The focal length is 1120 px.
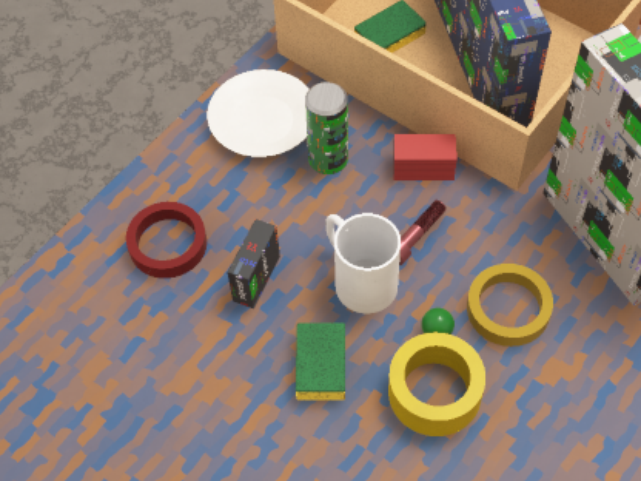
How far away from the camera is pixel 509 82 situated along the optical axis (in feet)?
4.640

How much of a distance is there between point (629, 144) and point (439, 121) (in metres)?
0.310

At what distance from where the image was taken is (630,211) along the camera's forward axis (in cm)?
128.1

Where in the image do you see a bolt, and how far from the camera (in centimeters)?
(419, 228), 141.5 centimeters

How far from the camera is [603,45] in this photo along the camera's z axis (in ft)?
3.977

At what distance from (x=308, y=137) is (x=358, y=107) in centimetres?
13.7

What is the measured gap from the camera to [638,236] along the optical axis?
1290mm

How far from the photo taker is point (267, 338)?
4.484 ft

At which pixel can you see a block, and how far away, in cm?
[424, 156], 144.5 cm

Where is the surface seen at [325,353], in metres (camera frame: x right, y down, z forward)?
(0.006, 0.133, 1.321)

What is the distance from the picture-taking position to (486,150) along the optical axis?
1.447 metres

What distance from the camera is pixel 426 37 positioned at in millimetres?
1608

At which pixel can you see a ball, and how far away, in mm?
(438, 321), 1329 mm

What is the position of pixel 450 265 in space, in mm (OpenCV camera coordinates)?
(164, 32, 1413)

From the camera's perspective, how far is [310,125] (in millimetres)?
1412

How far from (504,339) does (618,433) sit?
16.9 centimetres

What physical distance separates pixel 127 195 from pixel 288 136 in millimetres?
230
